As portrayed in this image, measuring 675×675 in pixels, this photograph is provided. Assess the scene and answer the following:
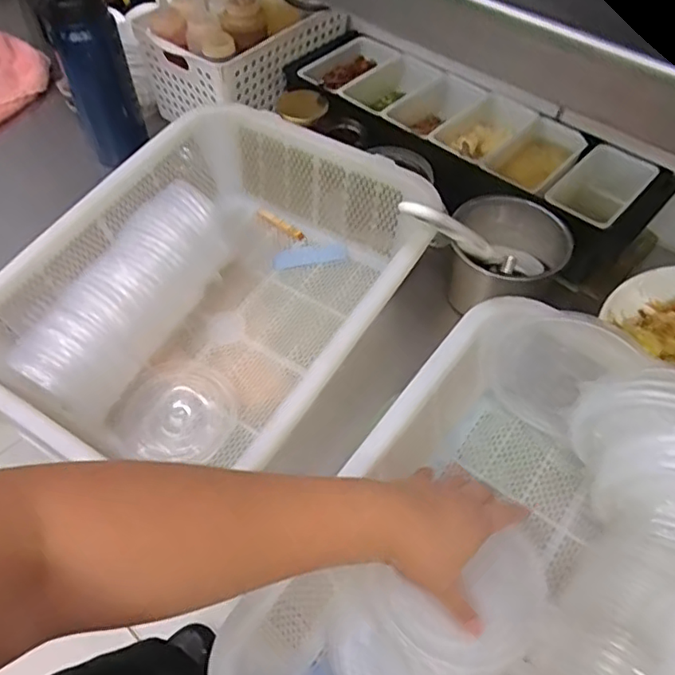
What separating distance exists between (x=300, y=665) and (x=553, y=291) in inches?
18.35

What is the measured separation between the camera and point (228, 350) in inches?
24.25

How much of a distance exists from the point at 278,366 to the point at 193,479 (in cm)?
29.9

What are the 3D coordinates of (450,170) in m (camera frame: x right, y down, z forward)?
(0.130, -0.191, 0.692)

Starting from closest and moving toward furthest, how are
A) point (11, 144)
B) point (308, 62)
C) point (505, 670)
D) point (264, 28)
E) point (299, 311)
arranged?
point (505, 670) → point (299, 311) → point (264, 28) → point (308, 62) → point (11, 144)

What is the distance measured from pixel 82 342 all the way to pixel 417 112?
1.668 ft

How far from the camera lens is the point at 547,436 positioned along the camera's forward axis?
57.0 cm

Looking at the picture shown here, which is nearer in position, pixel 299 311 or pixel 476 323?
pixel 476 323

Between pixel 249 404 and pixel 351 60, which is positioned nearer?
pixel 249 404

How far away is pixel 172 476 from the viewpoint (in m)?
0.304

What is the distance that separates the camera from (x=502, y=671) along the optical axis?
1.408ft

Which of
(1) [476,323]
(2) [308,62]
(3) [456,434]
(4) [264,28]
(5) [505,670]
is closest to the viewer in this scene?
(5) [505,670]

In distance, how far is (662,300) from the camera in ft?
2.094

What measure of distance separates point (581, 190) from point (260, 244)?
385mm

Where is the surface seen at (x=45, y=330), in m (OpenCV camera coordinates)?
(-0.255, -0.006, 0.514)

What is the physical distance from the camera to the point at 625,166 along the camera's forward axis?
700 mm

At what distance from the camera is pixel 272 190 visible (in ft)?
2.301

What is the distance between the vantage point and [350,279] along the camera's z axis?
661 mm

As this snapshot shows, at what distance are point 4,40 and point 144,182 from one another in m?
0.472

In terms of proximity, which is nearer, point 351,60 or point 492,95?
point 492,95

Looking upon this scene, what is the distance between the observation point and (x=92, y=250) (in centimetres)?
60.6

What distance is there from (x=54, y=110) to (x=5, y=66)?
95mm

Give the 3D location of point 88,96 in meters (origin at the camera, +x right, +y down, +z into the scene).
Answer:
(-0.318, -0.308, 0.758)
